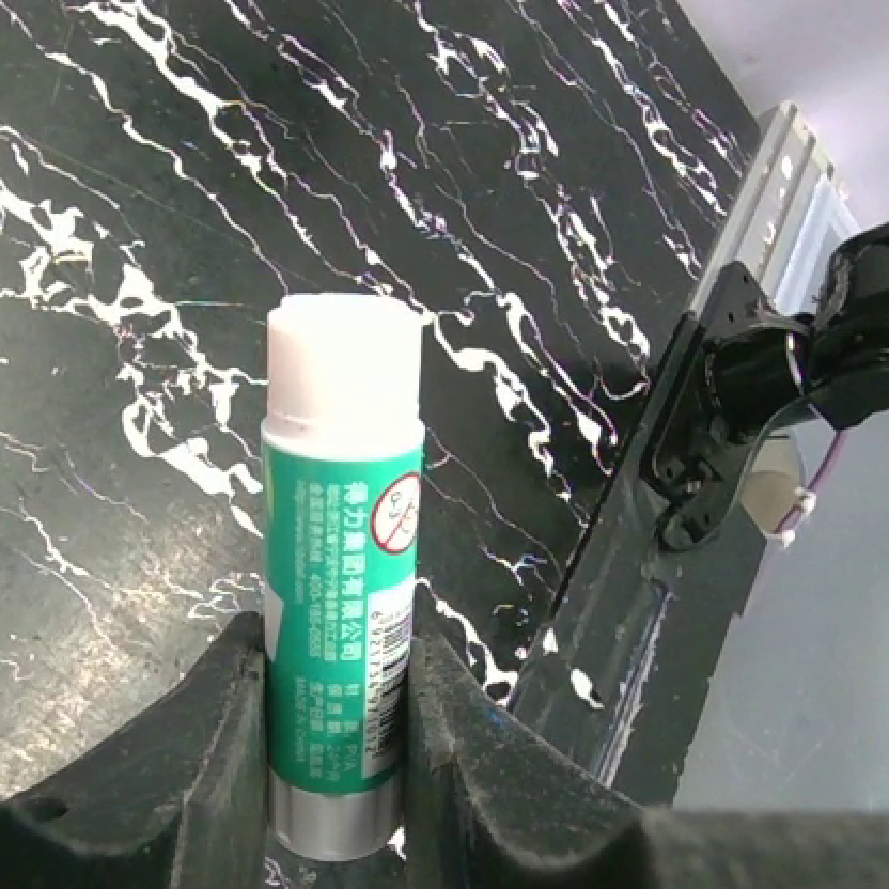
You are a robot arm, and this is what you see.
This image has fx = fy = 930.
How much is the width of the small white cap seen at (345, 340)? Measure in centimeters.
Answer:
1.7 cm.
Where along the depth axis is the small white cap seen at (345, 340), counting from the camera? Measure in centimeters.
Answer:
9.9 cm.
